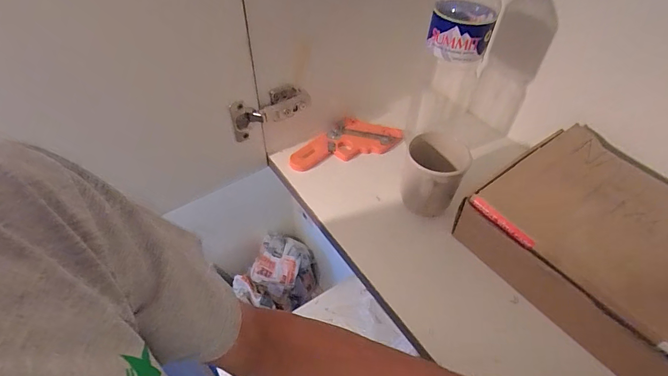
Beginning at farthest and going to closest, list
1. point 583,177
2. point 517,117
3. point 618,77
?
point 517,117, point 618,77, point 583,177

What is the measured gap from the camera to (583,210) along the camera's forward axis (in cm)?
39.9

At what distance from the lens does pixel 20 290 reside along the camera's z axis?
0.16 metres

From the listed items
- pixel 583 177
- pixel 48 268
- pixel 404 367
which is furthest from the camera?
pixel 583 177

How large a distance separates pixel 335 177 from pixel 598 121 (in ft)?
1.31

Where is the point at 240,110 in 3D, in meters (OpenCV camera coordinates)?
(-0.122, -0.101, 0.476)

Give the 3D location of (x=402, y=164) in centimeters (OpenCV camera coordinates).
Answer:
(10.2, -3.6, 54.5)

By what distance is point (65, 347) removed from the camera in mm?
171

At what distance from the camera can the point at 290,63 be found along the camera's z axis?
478mm

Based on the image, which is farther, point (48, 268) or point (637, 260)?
point (637, 260)

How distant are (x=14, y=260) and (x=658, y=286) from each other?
0.49 m

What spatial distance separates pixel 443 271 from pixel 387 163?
0.18 m

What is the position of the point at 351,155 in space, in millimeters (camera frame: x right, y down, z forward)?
(28, -51, 560)

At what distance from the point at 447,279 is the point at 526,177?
0.503ft

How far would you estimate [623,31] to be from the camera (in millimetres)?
479

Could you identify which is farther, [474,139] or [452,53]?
[474,139]

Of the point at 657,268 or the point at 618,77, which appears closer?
the point at 657,268

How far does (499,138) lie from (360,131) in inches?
9.37

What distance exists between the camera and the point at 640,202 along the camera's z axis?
1.310 ft

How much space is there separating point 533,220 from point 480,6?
10.88 inches

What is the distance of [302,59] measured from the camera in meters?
0.46

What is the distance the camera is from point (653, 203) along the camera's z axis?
39.8 cm

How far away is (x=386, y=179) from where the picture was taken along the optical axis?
529 mm
